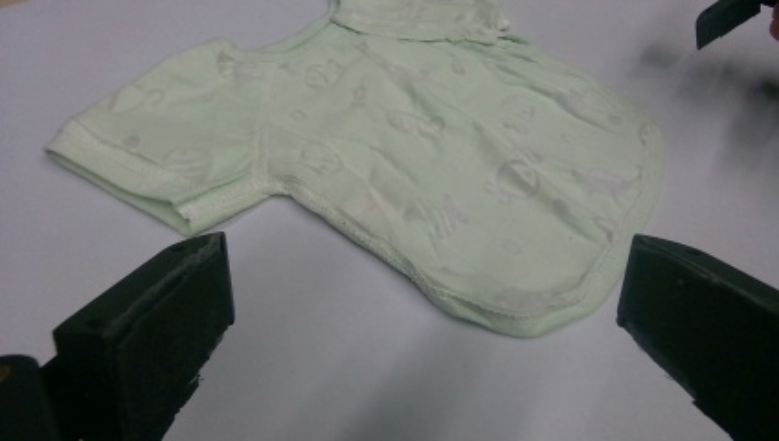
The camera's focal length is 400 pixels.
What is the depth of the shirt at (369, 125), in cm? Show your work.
True size ≈ 26.7 cm
Edges: (165, 62), (649, 213)
Apparent size = √((649 − 165)² + (213 − 62)²) = 507 px
Distance from the camera = focal length × true size ÷ apparent size = 400 × 26.7 ÷ 507 = 21.1 cm
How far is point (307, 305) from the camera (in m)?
0.15
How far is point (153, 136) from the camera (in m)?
0.19
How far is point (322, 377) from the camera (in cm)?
13.8
